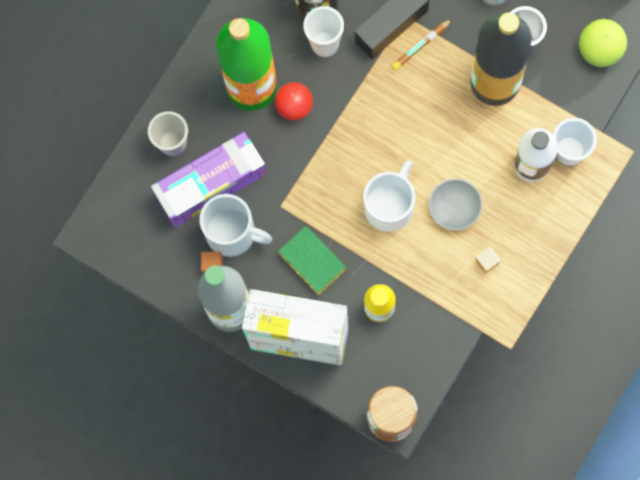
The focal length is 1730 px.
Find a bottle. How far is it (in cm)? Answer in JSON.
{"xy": [223, 297], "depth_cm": 274.4}
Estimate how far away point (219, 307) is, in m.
2.77
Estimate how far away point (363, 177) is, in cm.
300.9
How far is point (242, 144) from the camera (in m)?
2.96
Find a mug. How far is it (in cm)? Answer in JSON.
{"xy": [389, 200], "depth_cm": 299.4}
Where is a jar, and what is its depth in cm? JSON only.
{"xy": [392, 414], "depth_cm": 279.9}
